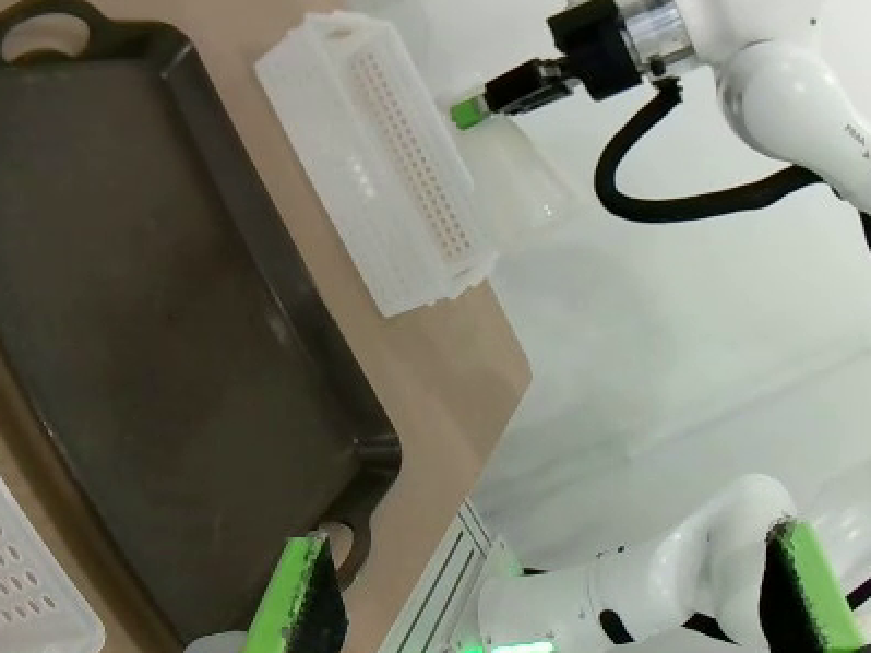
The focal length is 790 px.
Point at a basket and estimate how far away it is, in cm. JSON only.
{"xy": [407, 210], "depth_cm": 68.3}
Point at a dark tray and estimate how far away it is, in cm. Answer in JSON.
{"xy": [184, 367], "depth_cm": 45.5}
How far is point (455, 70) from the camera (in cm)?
147.7
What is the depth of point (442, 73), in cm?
148.3
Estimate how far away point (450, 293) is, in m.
0.738
